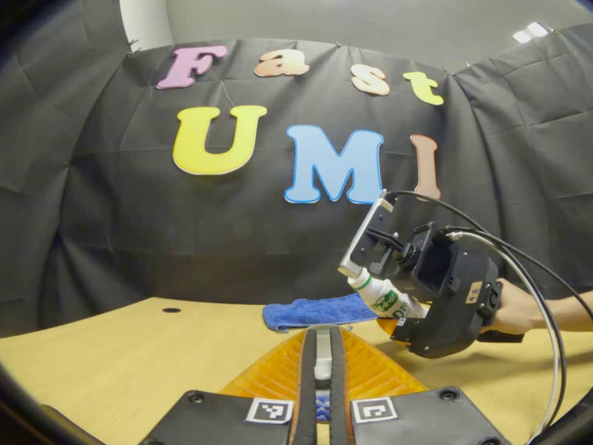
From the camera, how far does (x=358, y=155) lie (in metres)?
0.849

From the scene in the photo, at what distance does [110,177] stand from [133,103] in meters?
0.373

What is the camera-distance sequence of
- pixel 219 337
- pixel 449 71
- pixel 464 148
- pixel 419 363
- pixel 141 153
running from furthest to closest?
pixel 449 71, pixel 464 148, pixel 141 153, pixel 219 337, pixel 419 363

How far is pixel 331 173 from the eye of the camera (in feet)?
2.728

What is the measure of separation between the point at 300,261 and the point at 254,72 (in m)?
0.880

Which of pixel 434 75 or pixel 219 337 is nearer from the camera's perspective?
pixel 219 337

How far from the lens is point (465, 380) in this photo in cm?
22.5

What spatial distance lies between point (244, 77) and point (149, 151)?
1.656 feet

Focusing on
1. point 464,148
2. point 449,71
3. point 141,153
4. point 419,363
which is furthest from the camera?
point 449,71

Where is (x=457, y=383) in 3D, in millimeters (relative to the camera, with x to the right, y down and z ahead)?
(215, 259, 224)

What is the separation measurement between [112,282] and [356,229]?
0.923 meters

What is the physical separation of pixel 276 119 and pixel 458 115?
2.830 ft

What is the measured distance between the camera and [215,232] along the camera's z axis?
78.5cm

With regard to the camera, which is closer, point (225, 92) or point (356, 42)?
point (225, 92)

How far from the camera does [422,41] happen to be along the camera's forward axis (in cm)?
103.0

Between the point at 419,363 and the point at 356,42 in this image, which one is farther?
the point at 356,42

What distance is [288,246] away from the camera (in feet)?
2.639

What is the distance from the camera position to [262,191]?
80.9cm

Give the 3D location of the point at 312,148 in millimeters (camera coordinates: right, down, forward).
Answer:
(49, -288, 835)

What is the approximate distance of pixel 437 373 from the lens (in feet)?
0.881

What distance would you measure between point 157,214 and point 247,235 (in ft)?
1.076

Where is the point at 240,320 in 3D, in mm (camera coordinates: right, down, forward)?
(-155, 295, 623)

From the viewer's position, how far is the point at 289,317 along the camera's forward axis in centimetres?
57.8
